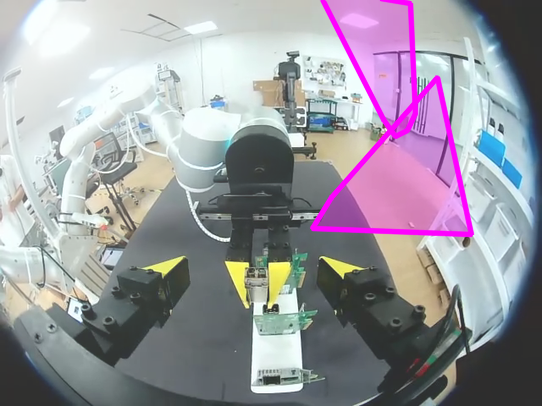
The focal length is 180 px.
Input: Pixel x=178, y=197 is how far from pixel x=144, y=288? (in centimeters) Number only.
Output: 57.4
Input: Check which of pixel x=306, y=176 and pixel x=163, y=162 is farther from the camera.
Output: pixel x=163, y=162
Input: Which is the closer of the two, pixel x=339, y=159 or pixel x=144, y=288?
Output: pixel x=144, y=288
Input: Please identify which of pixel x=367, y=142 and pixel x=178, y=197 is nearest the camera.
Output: pixel x=178, y=197
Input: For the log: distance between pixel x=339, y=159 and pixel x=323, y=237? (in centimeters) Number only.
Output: 228.4
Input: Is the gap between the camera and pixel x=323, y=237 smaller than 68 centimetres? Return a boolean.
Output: True
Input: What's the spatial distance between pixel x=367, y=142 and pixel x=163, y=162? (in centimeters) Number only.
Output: 386.4
